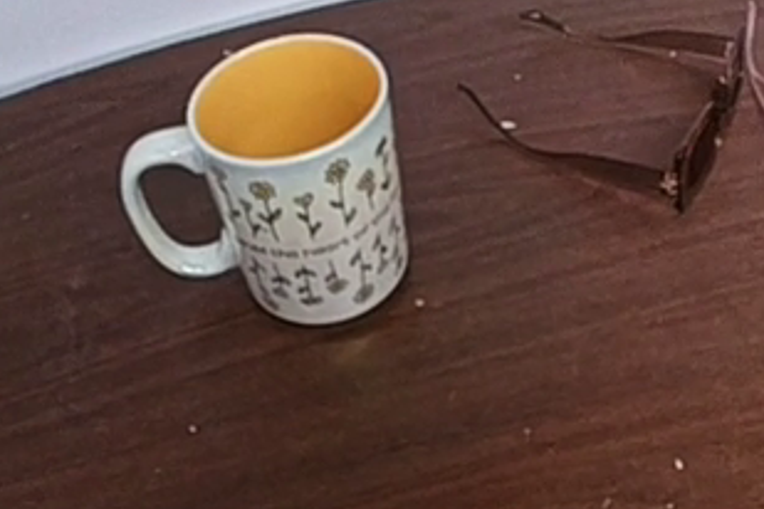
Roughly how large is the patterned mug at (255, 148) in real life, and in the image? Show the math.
Actual size ≈ 13.1 cm
Edges: (244, 47), (275, 315)
Size in pixels = √((275 - 244)² + (315 - 47)²) = 270 px
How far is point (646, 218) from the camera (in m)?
0.446
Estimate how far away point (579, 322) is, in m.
0.413
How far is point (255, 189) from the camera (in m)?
0.331
